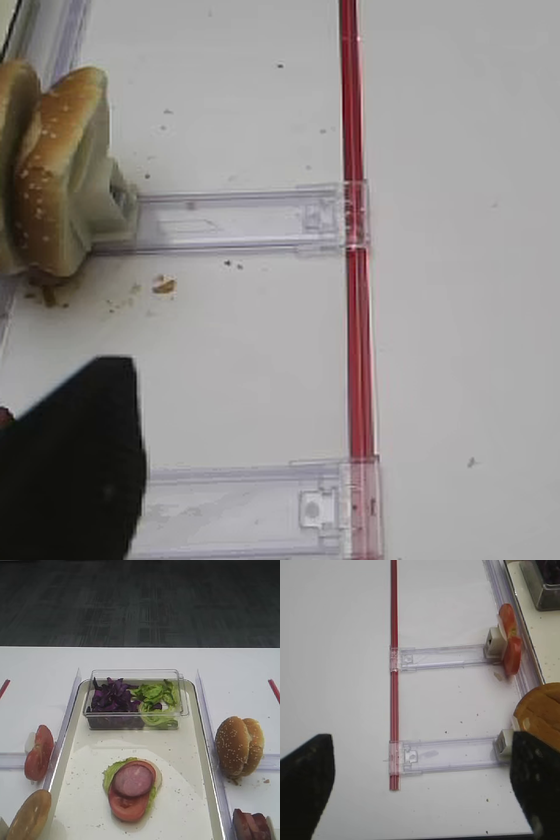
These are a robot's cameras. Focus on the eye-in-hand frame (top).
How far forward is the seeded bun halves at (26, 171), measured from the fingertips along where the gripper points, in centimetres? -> 20.9 centimetres.
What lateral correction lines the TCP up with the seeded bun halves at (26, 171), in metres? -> Left: 0.135 metres.
